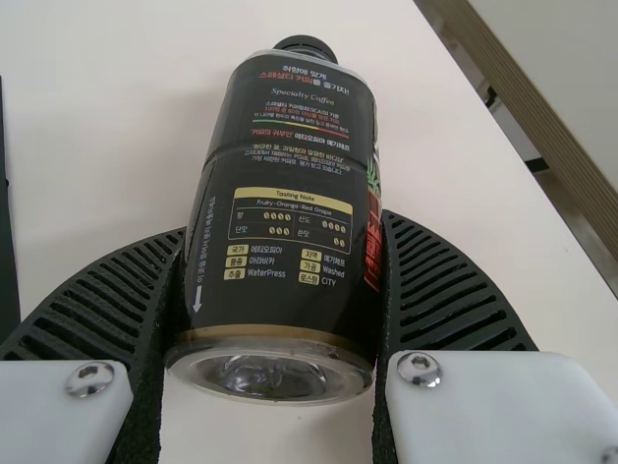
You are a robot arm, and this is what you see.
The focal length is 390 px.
the point at (116, 130) or the point at (142, 16) in front ... the point at (116, 130)
which nearer the point at (345, 311) or the point at (436, 110) ... the point at (345, 311)
the point at (142, 16) → the point at (324, 84) length ... 20cm
the point at (433, 309) or the point at (324, 84) in front ... the point at (433, 309)
depth at the point at (494, 155) ... 26cm
